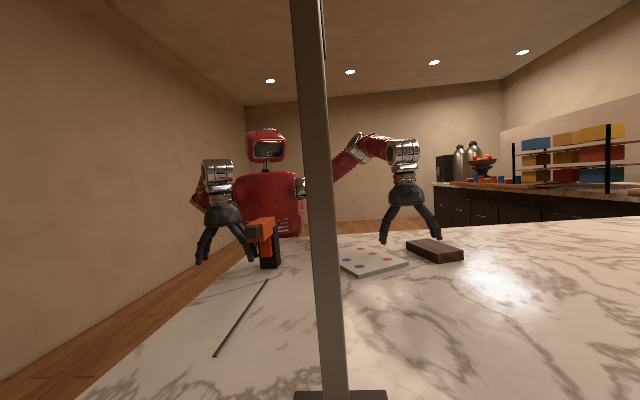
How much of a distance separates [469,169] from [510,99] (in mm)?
3131

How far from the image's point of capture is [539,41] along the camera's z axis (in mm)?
4313

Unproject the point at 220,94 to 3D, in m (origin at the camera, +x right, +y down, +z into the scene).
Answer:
(-2.075, -2.200, 5.245)

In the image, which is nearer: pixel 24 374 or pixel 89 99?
pixel 24 374

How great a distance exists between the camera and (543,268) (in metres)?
0.573

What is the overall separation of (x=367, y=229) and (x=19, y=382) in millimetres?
4834

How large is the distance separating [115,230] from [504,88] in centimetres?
790.1

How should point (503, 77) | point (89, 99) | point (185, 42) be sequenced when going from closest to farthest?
point (89, 99) < point (185, 42) < point (503, 77)

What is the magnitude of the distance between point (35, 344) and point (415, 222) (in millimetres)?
5805

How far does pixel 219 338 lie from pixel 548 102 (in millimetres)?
6627

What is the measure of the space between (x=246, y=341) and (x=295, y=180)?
2.928 ft

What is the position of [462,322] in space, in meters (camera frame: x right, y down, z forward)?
(0.225, 0.193, 0.397)

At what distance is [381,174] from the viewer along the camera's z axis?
643.8 cm

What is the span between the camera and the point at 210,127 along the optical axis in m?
4.719

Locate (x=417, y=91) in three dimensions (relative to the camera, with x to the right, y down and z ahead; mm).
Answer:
(2403, -2675, 6199)

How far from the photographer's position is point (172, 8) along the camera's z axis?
283.6 centimetres

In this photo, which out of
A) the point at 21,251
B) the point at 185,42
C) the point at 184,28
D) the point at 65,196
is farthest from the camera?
the point at 185,42

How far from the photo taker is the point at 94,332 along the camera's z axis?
7.092ft

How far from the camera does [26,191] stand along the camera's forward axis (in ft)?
6.143

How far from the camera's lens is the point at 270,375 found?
0.319 metres

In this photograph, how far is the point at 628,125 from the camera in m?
2.742

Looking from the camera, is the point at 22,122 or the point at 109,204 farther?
the point at 109,204

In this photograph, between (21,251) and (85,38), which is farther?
(85,38)
